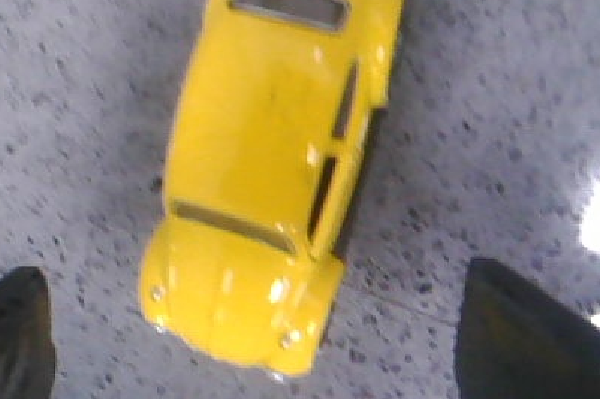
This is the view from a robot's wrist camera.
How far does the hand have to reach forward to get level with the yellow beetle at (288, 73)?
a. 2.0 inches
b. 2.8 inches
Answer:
a. 2.0 inches
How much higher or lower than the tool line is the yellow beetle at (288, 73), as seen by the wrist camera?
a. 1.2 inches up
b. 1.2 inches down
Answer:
a. 1.2 inches up
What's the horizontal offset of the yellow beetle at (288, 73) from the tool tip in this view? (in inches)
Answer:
0.4 inches to the right
